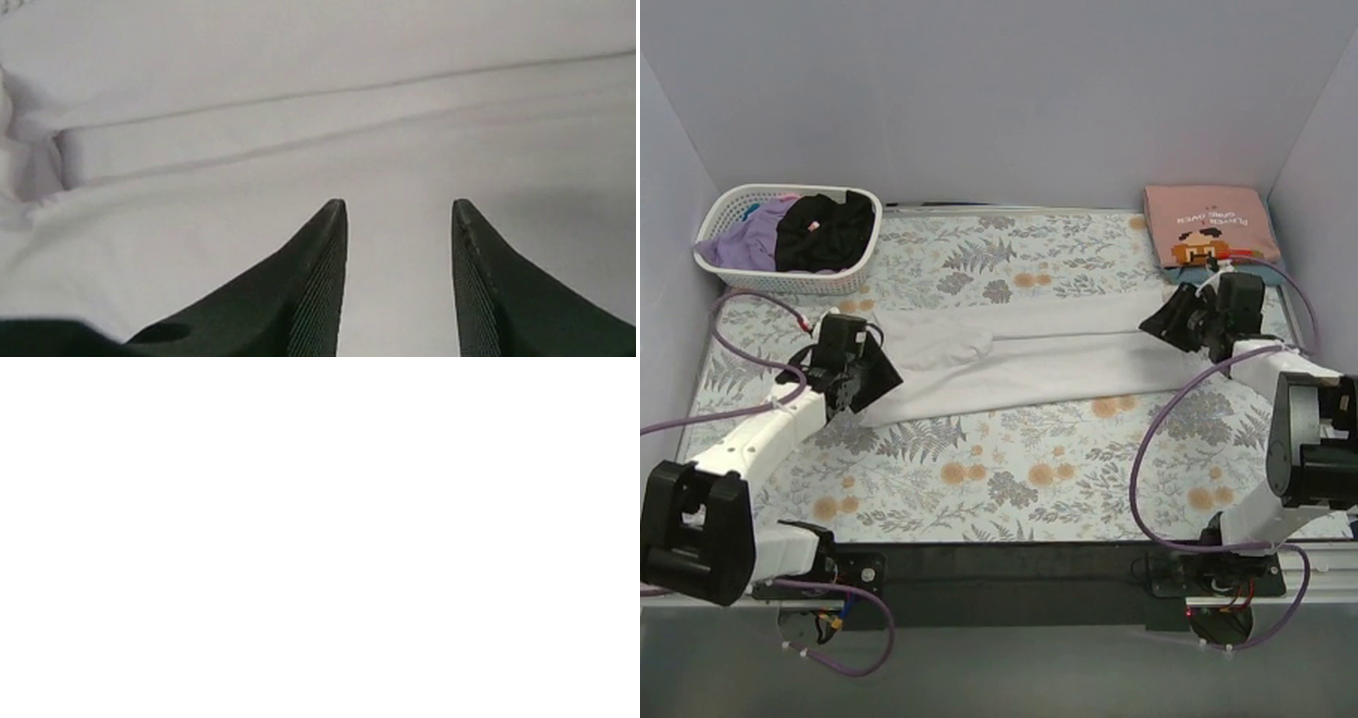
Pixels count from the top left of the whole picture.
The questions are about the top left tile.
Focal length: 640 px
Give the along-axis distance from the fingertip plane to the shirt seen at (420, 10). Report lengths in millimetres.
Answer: Still 96 millimetres.
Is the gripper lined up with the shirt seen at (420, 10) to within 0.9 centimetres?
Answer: No
